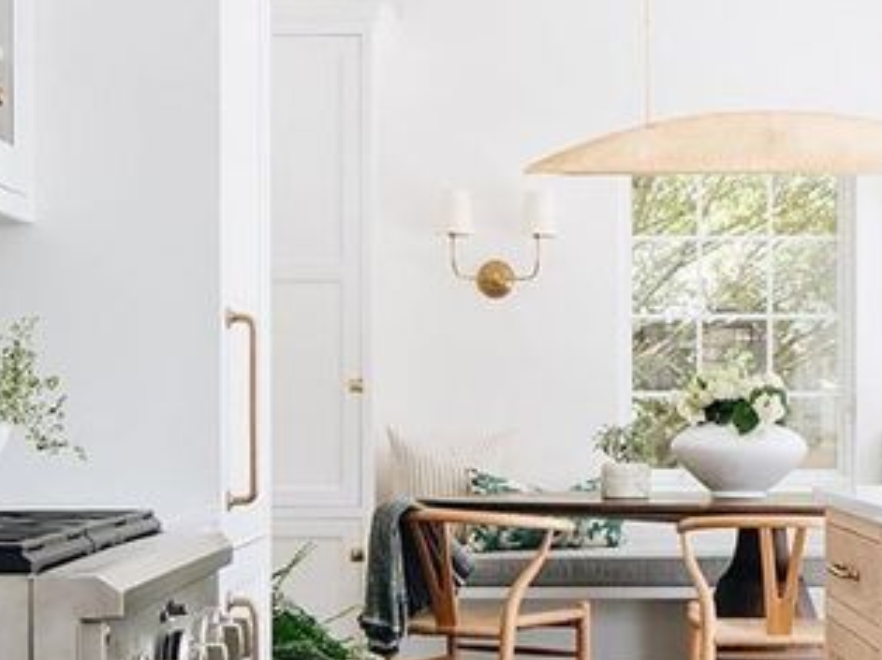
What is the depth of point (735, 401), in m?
6.539
